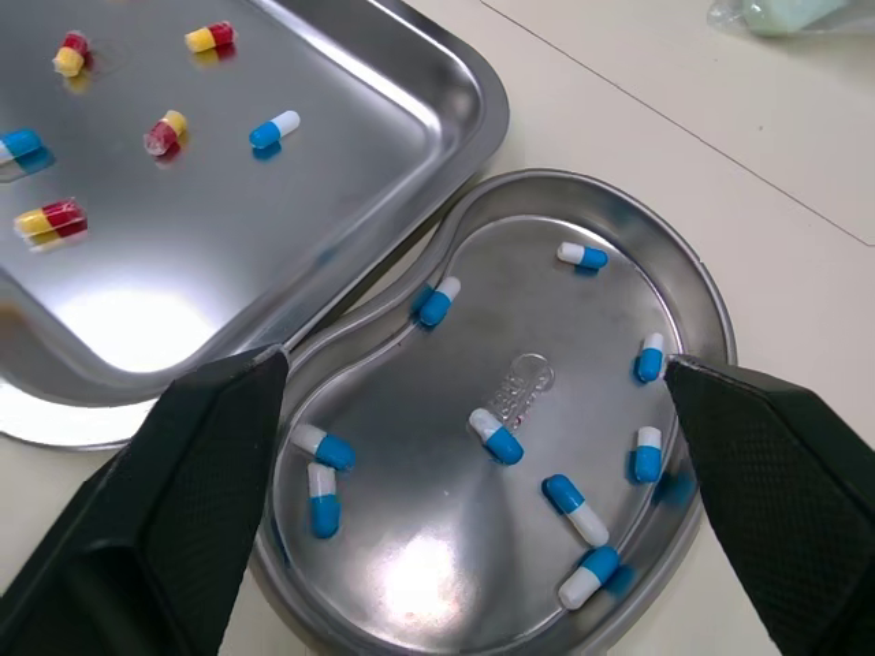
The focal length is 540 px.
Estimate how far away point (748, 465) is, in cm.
7.7
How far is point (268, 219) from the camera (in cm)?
20.1
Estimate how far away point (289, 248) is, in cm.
19.7
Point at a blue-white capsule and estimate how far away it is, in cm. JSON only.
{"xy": [502, 444], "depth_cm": 16.8}
